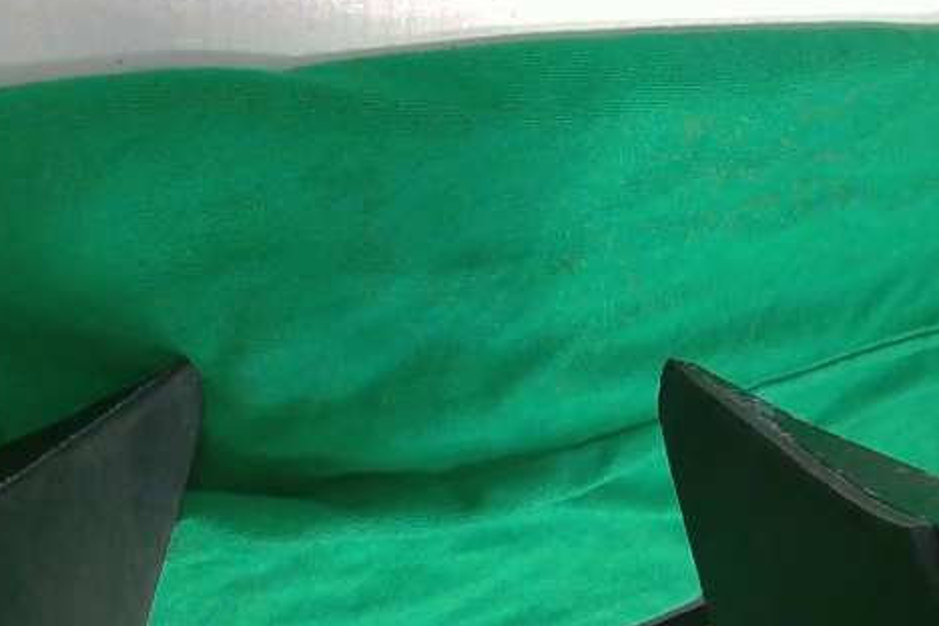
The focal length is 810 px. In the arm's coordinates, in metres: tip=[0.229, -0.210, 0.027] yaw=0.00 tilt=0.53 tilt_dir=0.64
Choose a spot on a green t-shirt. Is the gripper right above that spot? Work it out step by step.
Green t-shirt: pixel (430, 265)
Going straight down, the gripper lands at: (365, 327)
Error right in the image ≈ 0.014 m
Error up in the image ≈ 0.012 m
Image right, in the arm's axes = (cos(yaw), sin(yaw)) = (cos(0.00), sin(0.00)) = (1.000, 0.000)
Image up, in the arm's axes = (-sin(yaw), cos(yaw)) = (0.000, 1.000)
Move = error right × image right + error up × image up = 0.014 × (1.000, 0.000) + 0.012 × (0.000, 1.000) = (0.014, 0.012) m
Goal = tip + move = (0.229, -0.210) + (0.014, 0.012) = (0.243, -0.198) m
Length of the move = √(0.014² + 0.012²) = 0.018 m
Lined up (within 0.02 m)? 0.018 < 0.02, so yes
